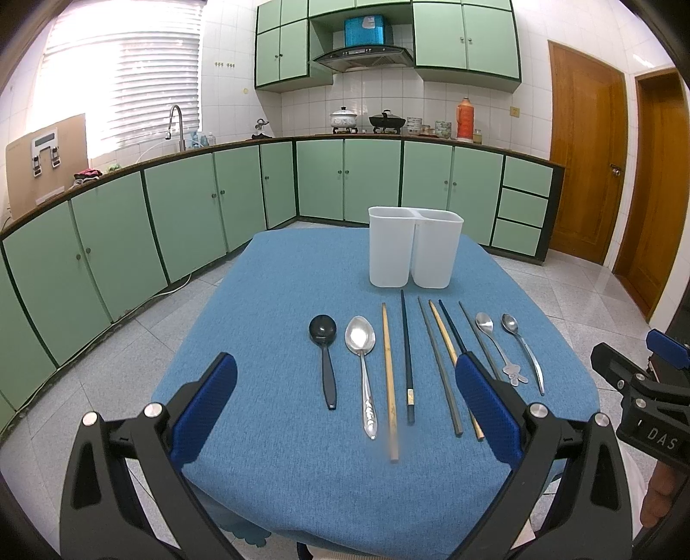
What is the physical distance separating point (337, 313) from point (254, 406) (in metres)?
0.184

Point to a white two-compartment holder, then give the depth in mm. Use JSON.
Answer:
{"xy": [415, 248], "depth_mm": 417}

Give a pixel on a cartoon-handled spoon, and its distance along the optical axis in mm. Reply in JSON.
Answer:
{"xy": [496, 343], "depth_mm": 317}

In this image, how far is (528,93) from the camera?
140.5 centimetres

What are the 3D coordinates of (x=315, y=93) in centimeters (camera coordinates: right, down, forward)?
(-32.8, -196.3, 221.0)

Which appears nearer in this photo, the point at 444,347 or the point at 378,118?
the point at 444,347

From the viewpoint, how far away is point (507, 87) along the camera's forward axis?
1351 mm

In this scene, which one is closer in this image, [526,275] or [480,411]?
[480,411]

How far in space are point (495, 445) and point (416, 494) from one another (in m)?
0.157

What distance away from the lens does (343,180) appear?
2023 mm

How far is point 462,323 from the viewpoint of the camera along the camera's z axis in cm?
35.9

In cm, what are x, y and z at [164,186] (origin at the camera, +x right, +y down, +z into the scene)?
(-98.3, -52.1, 111.0)

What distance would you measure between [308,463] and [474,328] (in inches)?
11.00

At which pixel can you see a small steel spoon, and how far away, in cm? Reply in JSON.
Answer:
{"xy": [509, 322], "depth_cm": 33.4}

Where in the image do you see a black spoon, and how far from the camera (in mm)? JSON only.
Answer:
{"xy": [323, 340], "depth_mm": 316}

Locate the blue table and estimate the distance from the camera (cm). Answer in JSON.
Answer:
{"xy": [266, 309], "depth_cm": 39.3}

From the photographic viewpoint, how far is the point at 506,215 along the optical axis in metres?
1.596

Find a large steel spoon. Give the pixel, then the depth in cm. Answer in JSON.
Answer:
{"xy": [362, 348], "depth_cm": 30.5}

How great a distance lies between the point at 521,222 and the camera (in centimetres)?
156.4

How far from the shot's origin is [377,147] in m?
1.772

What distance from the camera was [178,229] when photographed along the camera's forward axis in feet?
4.180

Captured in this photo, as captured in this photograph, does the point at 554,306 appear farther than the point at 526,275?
No

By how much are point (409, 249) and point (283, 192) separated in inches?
76.64
